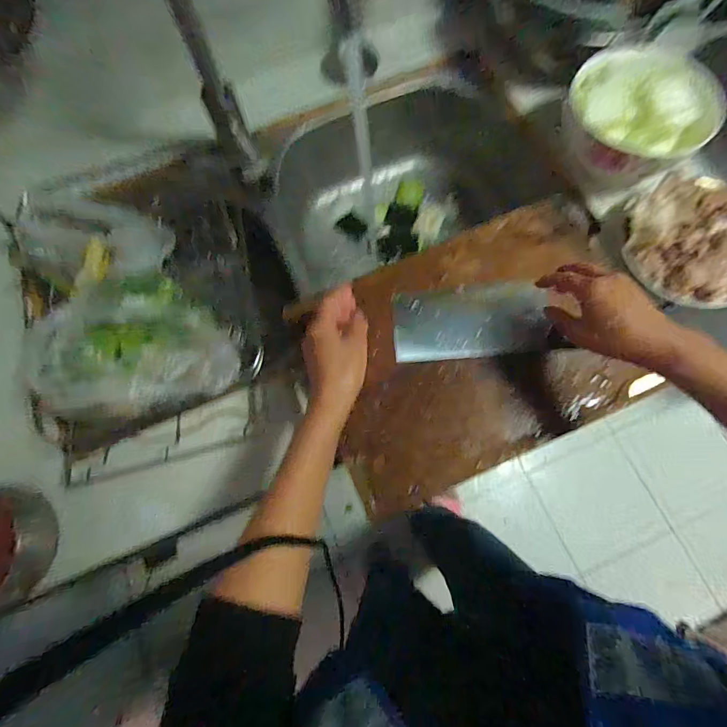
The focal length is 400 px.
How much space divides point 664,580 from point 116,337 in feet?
4.800

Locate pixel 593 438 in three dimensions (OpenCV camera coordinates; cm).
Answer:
(71.2, 23.1, 124.1)

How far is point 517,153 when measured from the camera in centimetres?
65.4

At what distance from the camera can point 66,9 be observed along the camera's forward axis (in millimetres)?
484

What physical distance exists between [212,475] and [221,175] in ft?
1.232

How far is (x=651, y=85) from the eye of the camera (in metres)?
0.493

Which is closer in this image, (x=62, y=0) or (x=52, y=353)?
(x=52, y=353)

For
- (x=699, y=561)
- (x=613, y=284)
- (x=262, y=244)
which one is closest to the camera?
(x=613, y=284)

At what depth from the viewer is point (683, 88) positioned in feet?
1.630

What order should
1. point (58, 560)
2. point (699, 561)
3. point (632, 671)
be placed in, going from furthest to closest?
point (699, 561) > point (58, 560) > point (632, 671)

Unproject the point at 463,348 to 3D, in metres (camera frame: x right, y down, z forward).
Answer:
(0.119, -0.018, 0.475)

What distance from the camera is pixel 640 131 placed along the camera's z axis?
0.491m

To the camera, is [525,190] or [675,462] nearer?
[525,190]

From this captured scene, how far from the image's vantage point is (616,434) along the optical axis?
1.254 meters

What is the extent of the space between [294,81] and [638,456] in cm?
134.0

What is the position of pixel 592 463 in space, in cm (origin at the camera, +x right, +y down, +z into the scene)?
(70.2, 30.6, 122.7)

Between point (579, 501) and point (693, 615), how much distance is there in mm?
386

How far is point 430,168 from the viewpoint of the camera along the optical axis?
73.0cm

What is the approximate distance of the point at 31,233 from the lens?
483 mm

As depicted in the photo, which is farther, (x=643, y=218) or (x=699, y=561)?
(x=699, y=561)

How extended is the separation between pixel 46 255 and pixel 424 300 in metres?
0.462

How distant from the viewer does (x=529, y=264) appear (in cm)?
49.8

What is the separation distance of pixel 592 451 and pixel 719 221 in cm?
91.7
